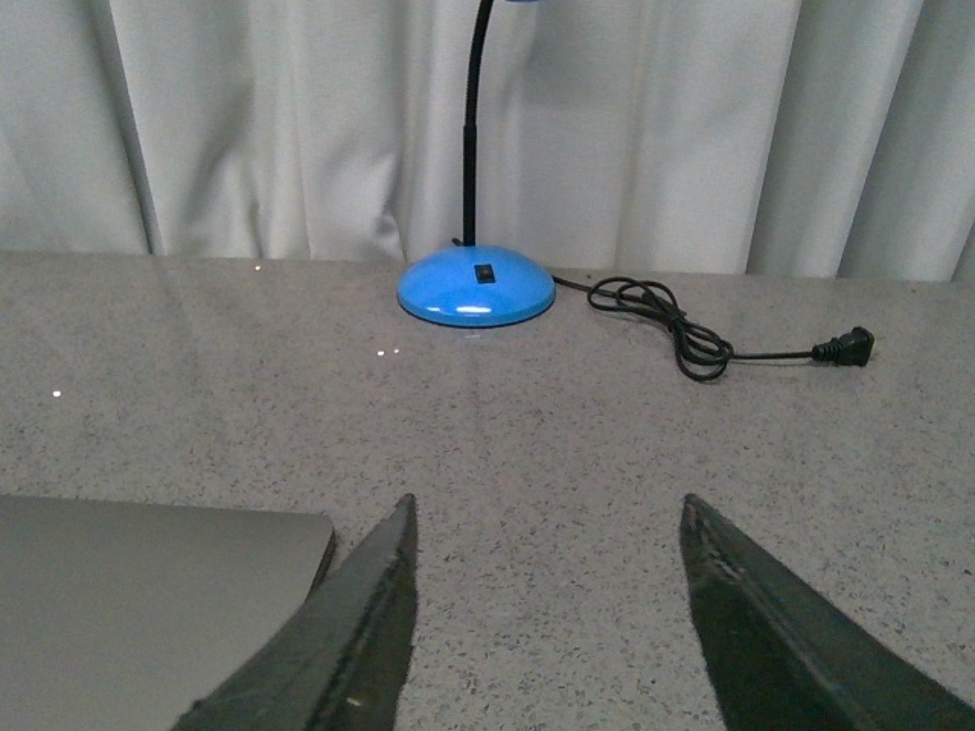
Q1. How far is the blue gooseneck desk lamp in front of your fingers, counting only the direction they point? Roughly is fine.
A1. I'd say 403 mm.

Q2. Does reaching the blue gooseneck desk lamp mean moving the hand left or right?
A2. Left, I think.

